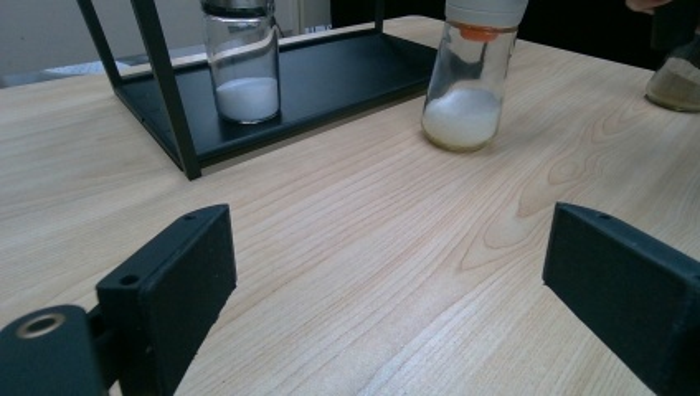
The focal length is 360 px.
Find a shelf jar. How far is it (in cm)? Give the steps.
Pixel: (243, 63)
Edges: (208, 63), (277, 61)
Apparent size = sqrt((277 - 208)^2 + (63 - 61)^2) = 69 px
True size: about 5.7 cm
Distance = focal length * true size / apparent size = 360 * 5.7 / 69 = 29.7 cm
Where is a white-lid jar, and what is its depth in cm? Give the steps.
Pixel: (469, 81)
Edges: (435, 62), (504, 79)
Apparent size = sqrt((504 - 435)^2 + (79 - 62)^2) = 71 px
True size: about 5.5 cm
Distance = focal length * true size / apparent size = 360 * 5.5 / 71 = 27.9 cm
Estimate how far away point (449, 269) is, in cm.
20.5
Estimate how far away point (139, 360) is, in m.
0.063
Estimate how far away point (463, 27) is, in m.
0.259
